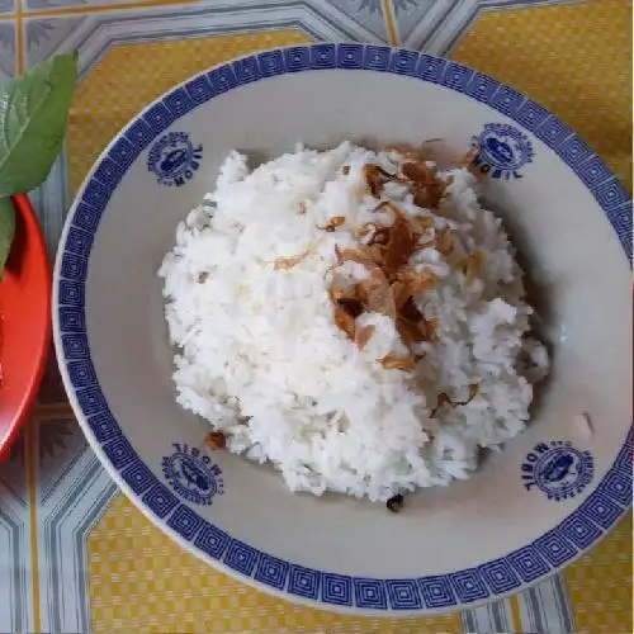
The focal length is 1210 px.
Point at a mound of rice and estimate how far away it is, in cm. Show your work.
Location: (303, 351)
Edges: (178, 237), (524, 424)
Apparent size = sqrt((524 - 178)^2 + (424 - 237)^2) = 393 px
Physical size: about 14.3 cm
Depth = focal length * physical size / apparent size = 1210 * 14.3 / 393 = 44.0 cm
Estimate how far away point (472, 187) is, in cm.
47.4
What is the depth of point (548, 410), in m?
0.447
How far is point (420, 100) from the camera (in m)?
0.482
